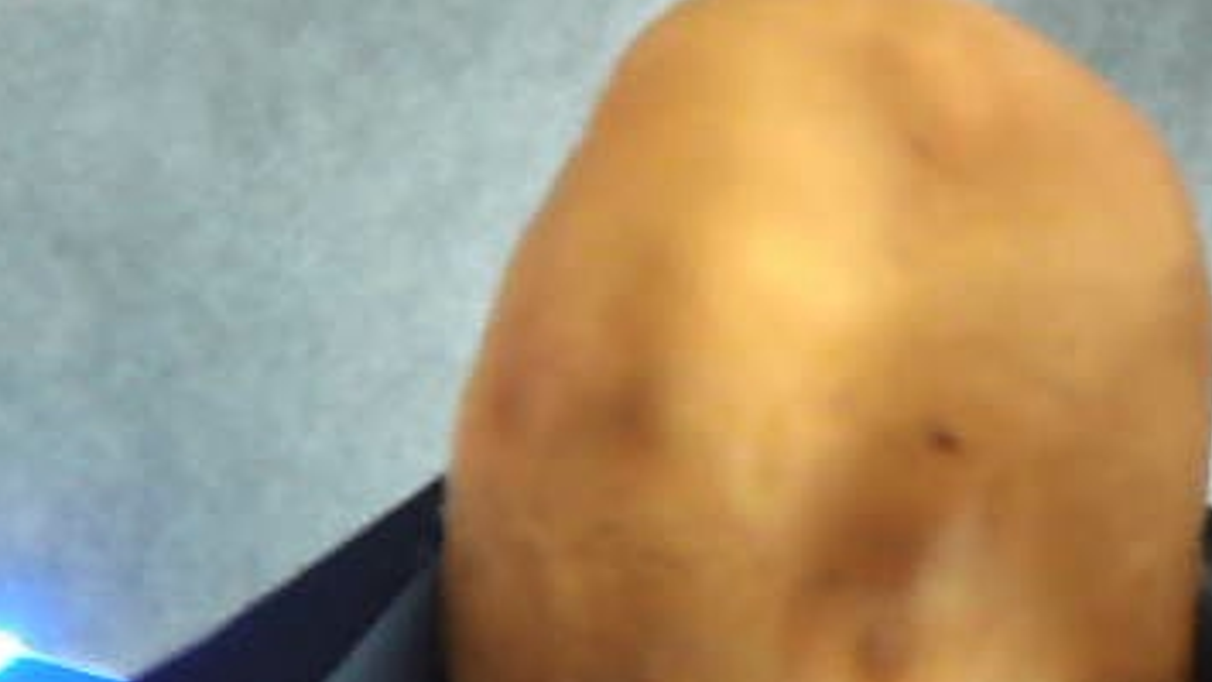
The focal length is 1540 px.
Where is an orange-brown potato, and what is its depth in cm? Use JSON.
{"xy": [837, 433], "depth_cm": 8.8}
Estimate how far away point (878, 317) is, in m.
0.09
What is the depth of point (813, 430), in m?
0.09
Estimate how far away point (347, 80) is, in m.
0.24
